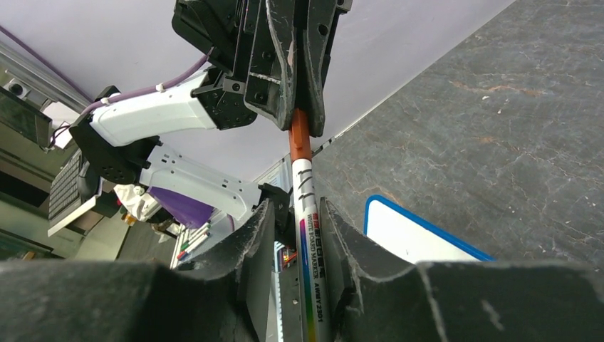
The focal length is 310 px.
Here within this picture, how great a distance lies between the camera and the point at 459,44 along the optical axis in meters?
0.66

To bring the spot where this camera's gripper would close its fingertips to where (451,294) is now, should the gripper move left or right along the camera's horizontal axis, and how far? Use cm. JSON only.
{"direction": "right", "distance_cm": 1.7}

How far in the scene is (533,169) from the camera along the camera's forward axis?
16.21 inches

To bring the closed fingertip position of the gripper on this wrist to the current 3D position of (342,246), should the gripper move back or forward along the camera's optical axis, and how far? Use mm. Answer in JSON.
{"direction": "back", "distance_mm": 62}

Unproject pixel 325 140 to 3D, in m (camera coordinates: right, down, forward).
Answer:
(0.069, -0.088, 0.865)

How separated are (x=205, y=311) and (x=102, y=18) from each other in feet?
2.51

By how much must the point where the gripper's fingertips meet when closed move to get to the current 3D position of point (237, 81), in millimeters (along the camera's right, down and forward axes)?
(-48, -88, 93)

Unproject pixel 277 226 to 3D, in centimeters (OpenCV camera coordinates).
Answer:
(-4.2, 10.1, 56.8)

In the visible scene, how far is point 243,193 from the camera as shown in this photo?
532 millimetres

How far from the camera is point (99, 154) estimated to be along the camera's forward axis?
1.429ft

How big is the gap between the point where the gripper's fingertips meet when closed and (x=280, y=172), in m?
0.71

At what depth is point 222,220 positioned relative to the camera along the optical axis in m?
0.94

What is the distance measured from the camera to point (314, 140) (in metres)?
0.87

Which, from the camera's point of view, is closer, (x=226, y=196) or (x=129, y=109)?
(x=129, y=109)

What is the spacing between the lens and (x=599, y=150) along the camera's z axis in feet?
1.22

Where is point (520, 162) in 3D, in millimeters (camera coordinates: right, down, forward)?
(310, -14, 430)

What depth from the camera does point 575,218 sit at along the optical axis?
1.154 feet

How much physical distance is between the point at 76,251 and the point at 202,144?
501.0 cm

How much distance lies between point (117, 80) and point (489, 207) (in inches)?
30.70

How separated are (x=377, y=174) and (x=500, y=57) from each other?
12.13 inches

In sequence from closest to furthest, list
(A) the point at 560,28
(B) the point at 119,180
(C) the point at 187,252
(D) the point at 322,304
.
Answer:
(D) the point at 322,304, (B) the point at 119,180, (A) the point at 560,28, (C) the point at 187,252

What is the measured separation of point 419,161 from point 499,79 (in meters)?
0.20

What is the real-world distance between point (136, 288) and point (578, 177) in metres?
0.49

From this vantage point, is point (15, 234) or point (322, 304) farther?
point (15, 234)

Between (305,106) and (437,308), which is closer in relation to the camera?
(437,308)

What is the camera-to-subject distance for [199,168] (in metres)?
0.51

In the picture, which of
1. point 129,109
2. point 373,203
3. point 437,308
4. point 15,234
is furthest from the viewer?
point 15,234
